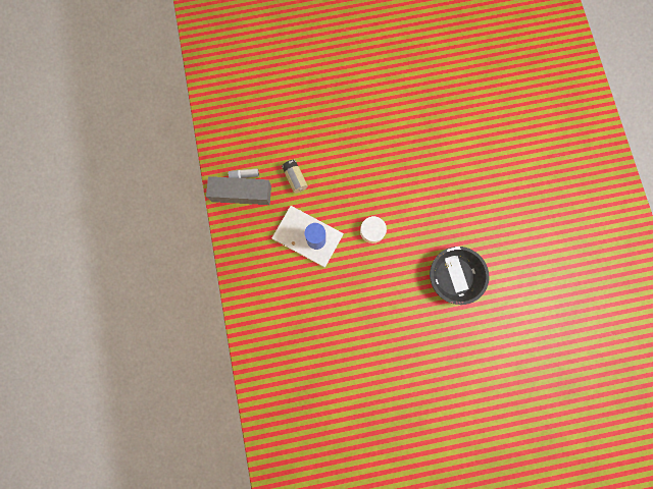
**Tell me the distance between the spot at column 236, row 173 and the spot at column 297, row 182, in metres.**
0.106

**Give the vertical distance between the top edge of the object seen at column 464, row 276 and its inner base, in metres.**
0.025

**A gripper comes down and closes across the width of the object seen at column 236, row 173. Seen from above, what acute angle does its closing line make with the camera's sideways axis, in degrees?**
86

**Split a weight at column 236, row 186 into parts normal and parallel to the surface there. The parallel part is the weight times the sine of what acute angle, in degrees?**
0

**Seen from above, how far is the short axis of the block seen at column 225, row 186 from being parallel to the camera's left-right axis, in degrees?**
85

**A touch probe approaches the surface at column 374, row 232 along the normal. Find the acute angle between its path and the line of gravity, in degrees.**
0

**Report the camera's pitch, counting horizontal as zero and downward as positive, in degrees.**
81

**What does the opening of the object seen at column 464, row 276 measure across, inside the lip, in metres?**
0.083

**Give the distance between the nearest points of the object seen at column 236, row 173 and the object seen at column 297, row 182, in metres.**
0.039

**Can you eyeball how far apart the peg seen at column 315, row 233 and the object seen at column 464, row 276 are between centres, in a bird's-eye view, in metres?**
0.234

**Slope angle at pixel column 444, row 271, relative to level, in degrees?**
1

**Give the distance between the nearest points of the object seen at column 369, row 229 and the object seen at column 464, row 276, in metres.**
0.087

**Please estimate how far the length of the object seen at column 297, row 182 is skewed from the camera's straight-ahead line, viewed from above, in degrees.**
23

